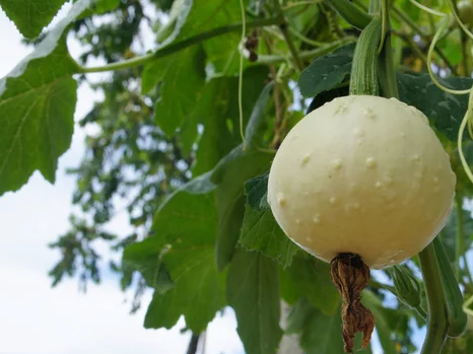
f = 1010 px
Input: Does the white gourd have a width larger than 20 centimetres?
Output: No.
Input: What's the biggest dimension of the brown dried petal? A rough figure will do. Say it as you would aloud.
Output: Four centimetres.
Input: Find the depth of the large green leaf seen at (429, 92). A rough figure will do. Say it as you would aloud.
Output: Fifty-six centimetres.
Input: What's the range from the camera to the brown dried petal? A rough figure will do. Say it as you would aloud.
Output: Forty-five centimetres.
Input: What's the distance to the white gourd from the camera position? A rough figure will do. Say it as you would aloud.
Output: Forty-two centimetres.
